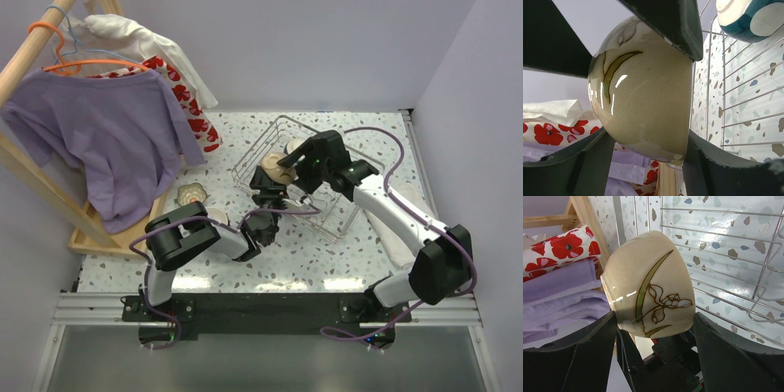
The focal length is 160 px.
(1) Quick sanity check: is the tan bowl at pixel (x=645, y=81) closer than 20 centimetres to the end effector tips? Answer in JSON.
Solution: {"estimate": true}
